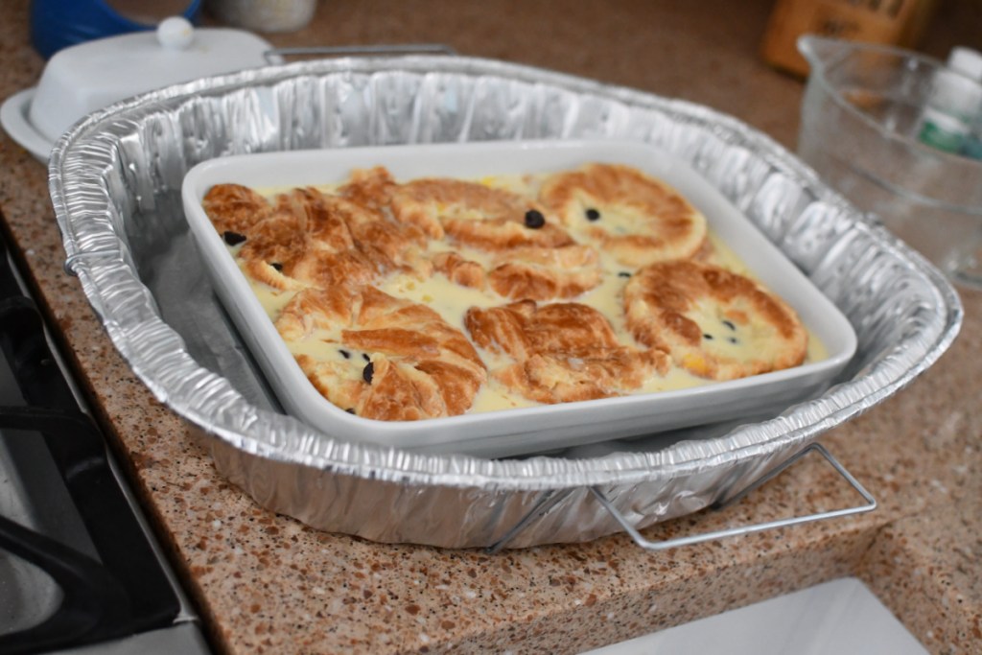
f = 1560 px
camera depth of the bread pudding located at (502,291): 71cm.
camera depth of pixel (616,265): 76cm.
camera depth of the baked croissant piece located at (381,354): 65cm.
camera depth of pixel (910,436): 77cm.
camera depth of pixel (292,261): 69cm.
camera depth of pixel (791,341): 72cm.
